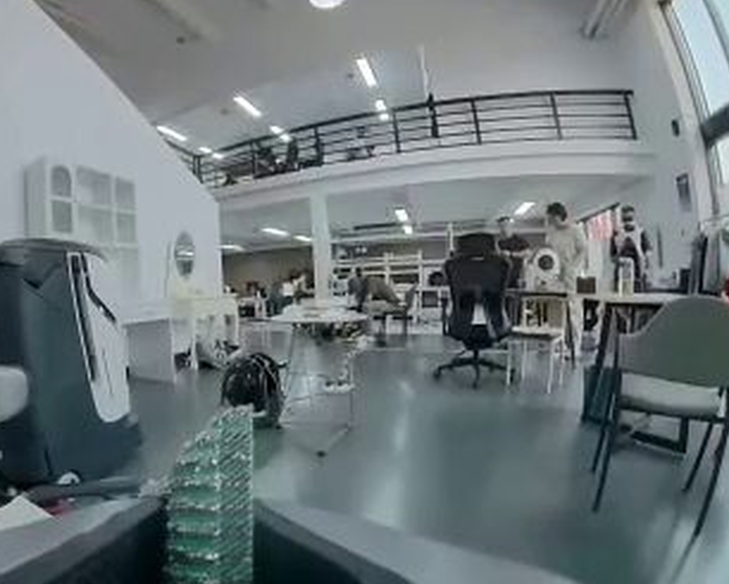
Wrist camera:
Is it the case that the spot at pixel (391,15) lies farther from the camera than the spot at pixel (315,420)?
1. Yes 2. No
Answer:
1. Yes
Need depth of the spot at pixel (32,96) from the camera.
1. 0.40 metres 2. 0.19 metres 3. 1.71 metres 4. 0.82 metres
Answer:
3. 1.71 metres
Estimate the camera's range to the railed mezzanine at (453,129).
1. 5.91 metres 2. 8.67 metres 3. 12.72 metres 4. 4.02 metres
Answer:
1. 5.91 metres
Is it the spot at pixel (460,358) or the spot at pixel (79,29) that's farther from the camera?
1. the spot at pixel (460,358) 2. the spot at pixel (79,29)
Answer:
2. the spot at pixel (79,29)
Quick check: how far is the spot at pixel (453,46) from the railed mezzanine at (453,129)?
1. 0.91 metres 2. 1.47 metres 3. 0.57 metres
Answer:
2. 1.47 metres
